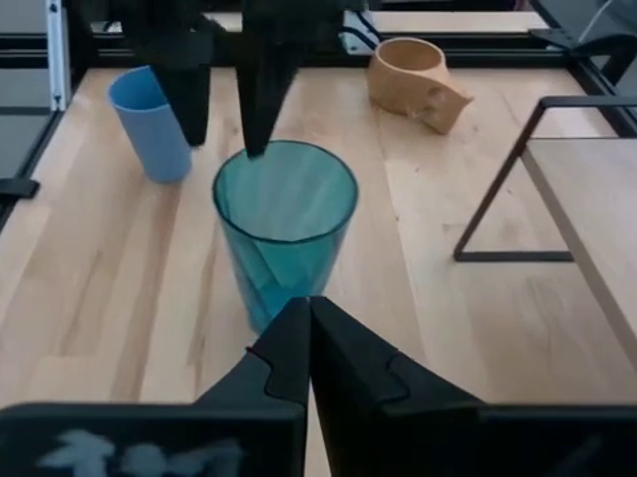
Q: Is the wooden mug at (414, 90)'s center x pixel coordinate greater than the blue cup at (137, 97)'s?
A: Yes
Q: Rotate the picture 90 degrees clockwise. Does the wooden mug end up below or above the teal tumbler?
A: Below
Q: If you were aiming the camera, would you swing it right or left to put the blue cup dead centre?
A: Left
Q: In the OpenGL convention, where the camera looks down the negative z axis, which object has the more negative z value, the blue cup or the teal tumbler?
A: The blue cup
